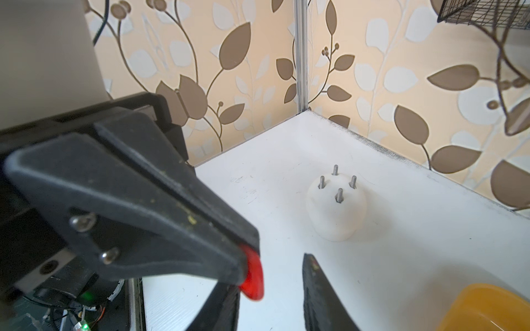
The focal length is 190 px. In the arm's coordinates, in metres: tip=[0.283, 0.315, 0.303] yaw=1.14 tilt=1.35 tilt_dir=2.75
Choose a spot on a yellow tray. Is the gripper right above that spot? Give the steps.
Yellow tray: pixel (486, 308)
Going straight down, the gripper lands at: (270, 267)
Gap right in the image ≈ 0.287 m
Gap up in the image ≈ 0.045 m (measured in the arm's xy plane; from this camera angle, the point appears below the landing spot)
Image right, in the arm's axes = (cos(yaw), sin(yaw)) = (cos(1.14), sin(1.14)) = (0.418, 0.909)
Image up, in the arm's axes = (-sin(yaw), cos(yaw)) = (-0.909, 0.418)
Move = gap right * image right + gap up * image up = 0.287 * (0.418, 0.909) + 0.045 * (-0.909, 0.418) = (0.079, 0.280) m
Target = tip + move = (0.283, 0.315) + (0.079, 0.280) = (0.362, 0.595) m
Length of the move = sqrt(0.079^2 + 0.280^2) = 0.291 m
Lined up (within 0.02 m)? 0.291 >= 0.02, so no
